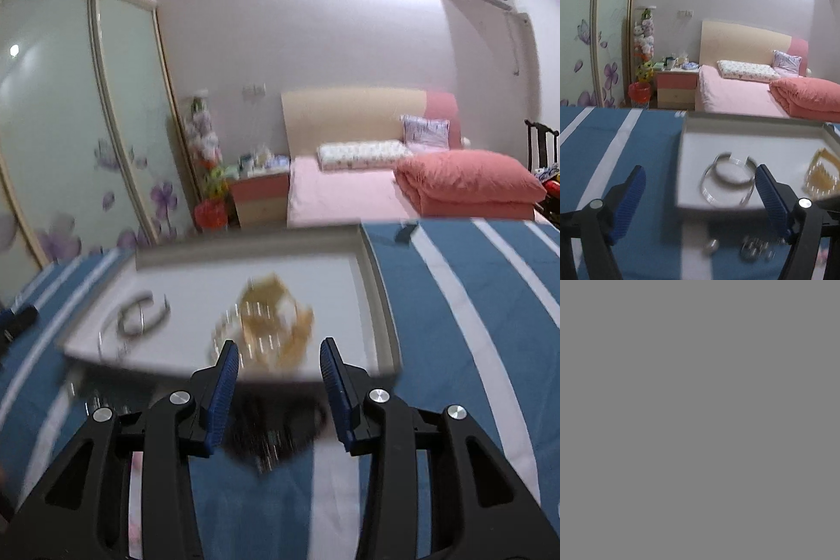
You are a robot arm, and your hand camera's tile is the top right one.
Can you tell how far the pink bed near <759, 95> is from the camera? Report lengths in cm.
138.7 centimetres
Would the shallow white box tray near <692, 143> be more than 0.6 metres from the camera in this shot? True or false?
false
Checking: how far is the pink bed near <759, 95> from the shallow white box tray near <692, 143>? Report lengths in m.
1.250 metres
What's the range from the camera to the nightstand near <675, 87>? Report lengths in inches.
73.2 inches
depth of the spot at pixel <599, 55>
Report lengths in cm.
119.4 centimetres
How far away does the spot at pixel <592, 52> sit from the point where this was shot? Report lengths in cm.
110.5 centimetres
